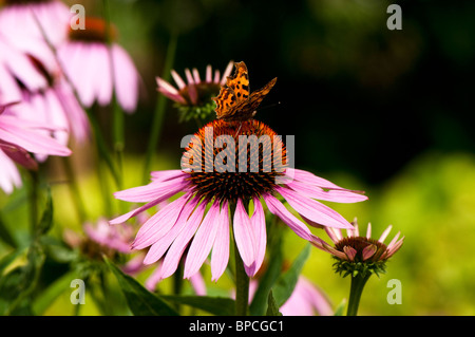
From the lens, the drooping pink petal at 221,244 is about 11.2 inches away.
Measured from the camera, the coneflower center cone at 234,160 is 12.2 inches away.
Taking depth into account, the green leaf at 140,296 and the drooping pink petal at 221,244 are 1.6 inches apart.
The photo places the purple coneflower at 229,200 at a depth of 11.9 inches.
